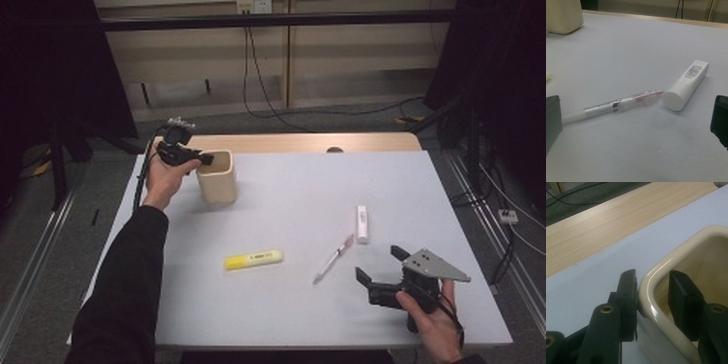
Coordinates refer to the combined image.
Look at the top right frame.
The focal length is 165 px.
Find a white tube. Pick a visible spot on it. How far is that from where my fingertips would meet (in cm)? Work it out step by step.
Where the fingertips would meet: pixel (633, 103), depth ≈ 11.2 cm
White tube: pixel (687, 83), depth ≈ 18.6 cm
Forward = object depth − fingertip depth = 18.6 − 11.2 = 7.4 cm
Right of the fingertips ≈ 6.7 cm
Down from the fingertips ≈ -1.7 cm
Straight-line distance = √(forward² + right² + down²) = √(7.4² + 6.7² + (-1.7)²) = 10.1 cm
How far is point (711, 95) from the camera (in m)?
0.198
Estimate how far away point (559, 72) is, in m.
0.262
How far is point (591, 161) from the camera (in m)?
0.146
